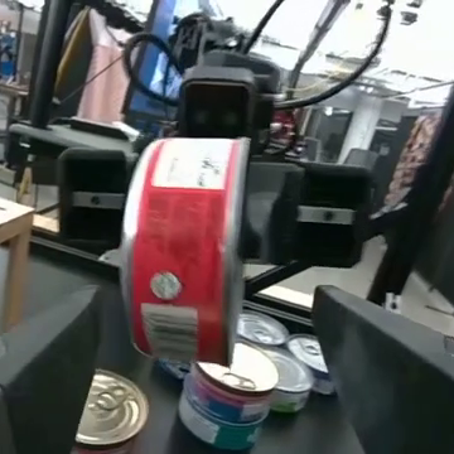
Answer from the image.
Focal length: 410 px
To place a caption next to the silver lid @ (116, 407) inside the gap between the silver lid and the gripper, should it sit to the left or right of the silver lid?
right

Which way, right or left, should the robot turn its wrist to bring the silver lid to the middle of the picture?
left

